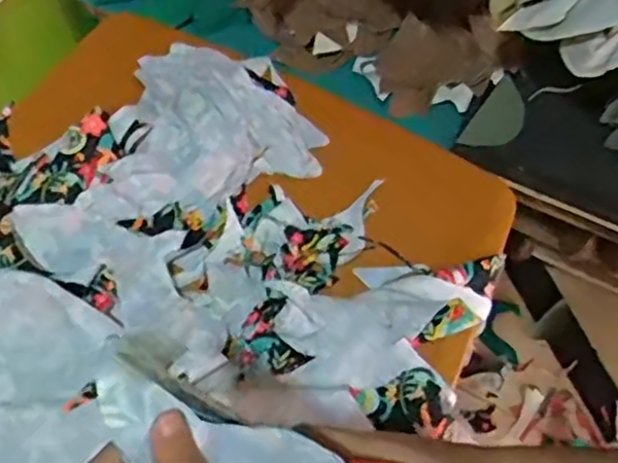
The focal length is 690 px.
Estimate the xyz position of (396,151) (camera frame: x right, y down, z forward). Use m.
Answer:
(0.083, -0.076, 0.651)

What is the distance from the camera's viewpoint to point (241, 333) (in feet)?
1.911

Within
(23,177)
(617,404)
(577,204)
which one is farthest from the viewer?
(617,404)

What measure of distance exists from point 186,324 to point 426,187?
0.807ft

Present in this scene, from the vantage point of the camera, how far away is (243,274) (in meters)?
0.594

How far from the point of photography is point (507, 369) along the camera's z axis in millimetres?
1279

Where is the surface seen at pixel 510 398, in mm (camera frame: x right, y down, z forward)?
(356, 291, 1253)

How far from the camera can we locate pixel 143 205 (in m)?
0.627

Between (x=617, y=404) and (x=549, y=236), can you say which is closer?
(x=549, y=236)

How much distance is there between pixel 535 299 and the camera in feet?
4.451

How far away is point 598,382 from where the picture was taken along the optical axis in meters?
1.221

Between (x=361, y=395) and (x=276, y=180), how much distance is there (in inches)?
8.15

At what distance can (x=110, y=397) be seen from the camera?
1.088 feet

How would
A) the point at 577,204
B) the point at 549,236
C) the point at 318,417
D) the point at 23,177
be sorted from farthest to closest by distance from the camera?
the point at 549,236 > the point at 577,204 > the point at 23,177 > the point at 318,417

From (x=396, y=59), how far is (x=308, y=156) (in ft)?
0.779

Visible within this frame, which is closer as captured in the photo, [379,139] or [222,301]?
[222,301]

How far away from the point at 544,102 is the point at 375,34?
8.51 inches

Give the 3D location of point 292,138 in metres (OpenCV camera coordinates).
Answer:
(-0.016, -0.090, 0.661)

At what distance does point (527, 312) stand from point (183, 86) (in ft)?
2.888

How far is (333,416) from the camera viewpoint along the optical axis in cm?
55.2

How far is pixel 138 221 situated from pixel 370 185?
0.211 m

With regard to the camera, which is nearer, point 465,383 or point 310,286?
point 310,286

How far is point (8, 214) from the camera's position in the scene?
0.611m
